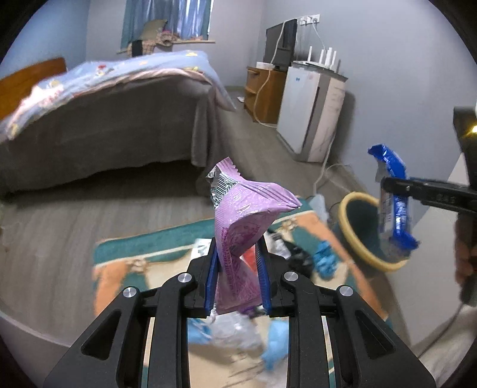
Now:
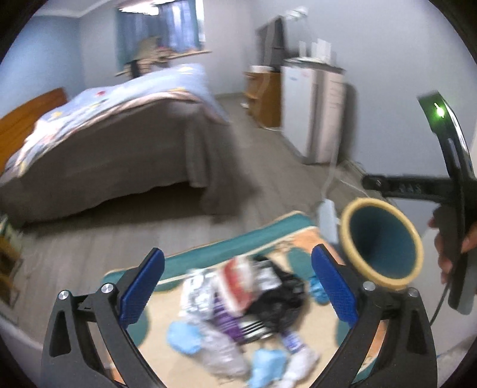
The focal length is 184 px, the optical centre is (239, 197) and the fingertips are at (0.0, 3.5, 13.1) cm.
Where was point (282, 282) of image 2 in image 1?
[291, 255]
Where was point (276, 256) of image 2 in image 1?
[283, 232]
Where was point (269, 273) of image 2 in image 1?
[280, 244]
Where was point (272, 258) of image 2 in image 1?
[280, 233]
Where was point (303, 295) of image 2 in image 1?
[312, 267]
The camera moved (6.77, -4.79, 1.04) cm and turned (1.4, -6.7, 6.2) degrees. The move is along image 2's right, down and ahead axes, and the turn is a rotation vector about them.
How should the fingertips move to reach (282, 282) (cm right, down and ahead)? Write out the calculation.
Match in image 1: (291, 255)
Lens distortion: small
Without the rotation = (291, 255) rotated by (-1.4, 6.7, -6.2) degrees = (322, 255)
Disparity in x = 322 - 282 = 40 px
Pixels from centre = 322 - 239 = 83 px
Depth = (focal length × move right - pixels from centre × move ahead) / disparity = (184 × 6.77 - 83 × 1.04) / 40 = (1245.68 - 86.32) / 40 = 1159.36 / 40 = 29.0 cm
Right of the camera ≈ 7.5 cm
Down from the camera ≈ 14.9 cm
Offset = (right, down, depth) - fingertips = (7.5, 14.9, 29.0) - (0.0, 3.5, 13.1) = (7.5, 11.4, 15.9) cm
Between the fingers? no
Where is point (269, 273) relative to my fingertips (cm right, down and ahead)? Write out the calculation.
Match in image 1: (280, 244)
Lens distortion: small
Without the rotation = (280, 244) rotated by (-1.4, 6.7, -6.2) degrees = (309, 244)
Disparity in x = 309 - 269 = 40 px
Pixels from centre = 309 - 239 = 70 px
Depth = (focal length × move right - pixels from centre × move ahead) / disparity = (184 × 6.77 - 70 × 1.04) / 40 = (1245.68 - 72.8) / 40 = 1172.88 / 40 = 29.3 cm
Right of the camera ≈ 5.2 cm
Down from the camera ≈ 13.0 cm
Offset = (right, down, depth) - fingertips = (5.2, 13.0, 29.3) - (0.0, 3.5, 13.1) = (5.2, 9.5, 16.2) cm
Between the fingers? no
